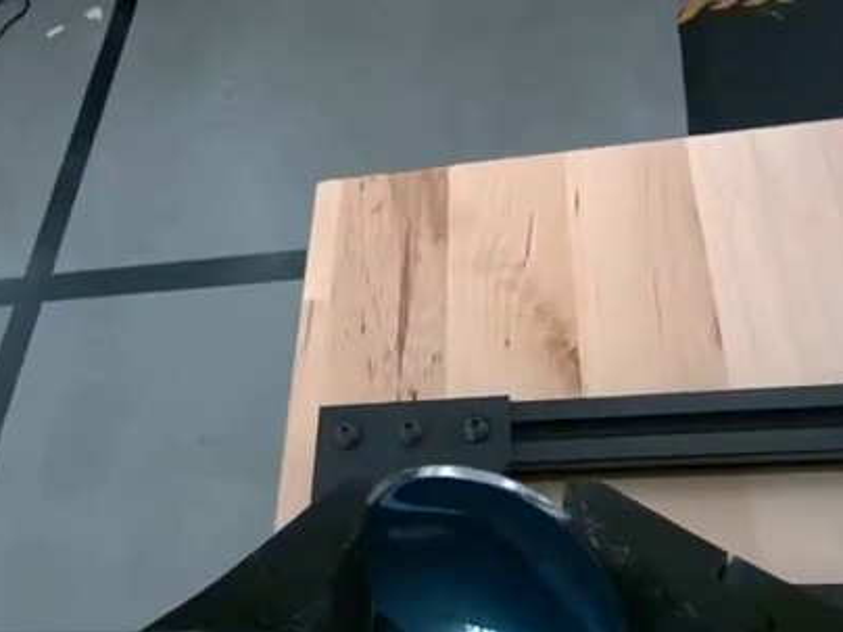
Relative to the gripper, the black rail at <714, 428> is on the right.
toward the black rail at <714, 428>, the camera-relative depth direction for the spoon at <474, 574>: farther
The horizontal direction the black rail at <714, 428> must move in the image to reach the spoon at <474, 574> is left.
